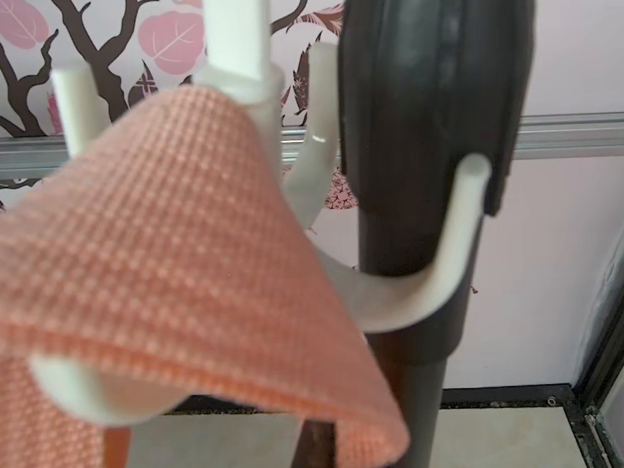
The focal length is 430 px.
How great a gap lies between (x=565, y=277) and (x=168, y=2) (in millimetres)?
571

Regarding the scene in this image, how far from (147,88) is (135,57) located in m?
0.03

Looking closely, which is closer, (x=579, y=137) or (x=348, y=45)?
(x=348, y=45)

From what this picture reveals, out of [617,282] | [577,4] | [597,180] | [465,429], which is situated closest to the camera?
[577,4]

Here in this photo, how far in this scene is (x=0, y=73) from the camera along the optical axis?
425 mm

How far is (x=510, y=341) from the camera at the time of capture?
662 mm

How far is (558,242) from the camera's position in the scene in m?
0.54

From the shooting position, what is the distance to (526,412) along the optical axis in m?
0.66

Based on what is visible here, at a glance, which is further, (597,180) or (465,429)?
(465,429)

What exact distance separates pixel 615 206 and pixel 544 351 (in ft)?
0.88

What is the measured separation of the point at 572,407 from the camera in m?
0.66

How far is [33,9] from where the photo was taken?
381 mm

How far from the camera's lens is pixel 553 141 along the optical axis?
415 mm

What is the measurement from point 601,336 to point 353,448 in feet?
2.27

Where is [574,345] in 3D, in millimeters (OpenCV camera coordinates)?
(403, 156, 661)

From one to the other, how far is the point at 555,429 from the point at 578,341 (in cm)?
12.2

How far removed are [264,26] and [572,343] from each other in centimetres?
73.8

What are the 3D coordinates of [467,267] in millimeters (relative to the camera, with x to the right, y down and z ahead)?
(33, 6, 90)

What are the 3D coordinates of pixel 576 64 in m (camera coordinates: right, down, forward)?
(0.258, -0.155, 0.388)

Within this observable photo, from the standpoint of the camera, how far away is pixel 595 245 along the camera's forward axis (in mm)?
537

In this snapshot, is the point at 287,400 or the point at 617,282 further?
the point at 617,282

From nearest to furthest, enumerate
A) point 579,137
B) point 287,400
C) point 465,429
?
point 287,400 < point 579,137 < point 465,429

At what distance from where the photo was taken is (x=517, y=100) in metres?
0.07
